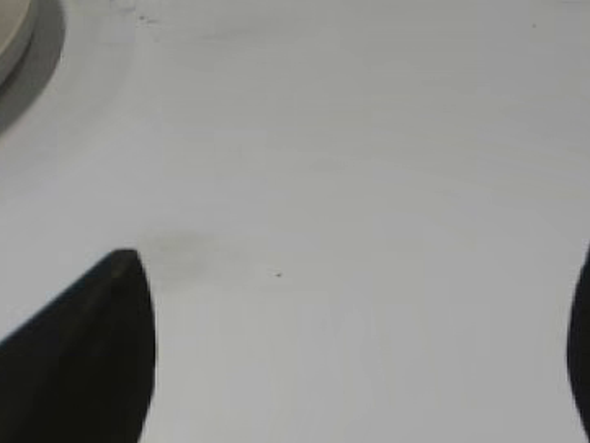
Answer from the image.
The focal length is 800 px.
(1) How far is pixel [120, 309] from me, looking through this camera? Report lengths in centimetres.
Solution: about 10.5 cm
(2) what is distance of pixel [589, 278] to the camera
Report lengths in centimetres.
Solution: about 11.3 cm
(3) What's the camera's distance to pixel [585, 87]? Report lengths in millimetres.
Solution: about 414 mm
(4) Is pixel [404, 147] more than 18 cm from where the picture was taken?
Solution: yes
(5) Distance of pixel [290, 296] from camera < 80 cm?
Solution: yes
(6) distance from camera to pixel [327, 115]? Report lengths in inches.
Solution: about 16.6 in
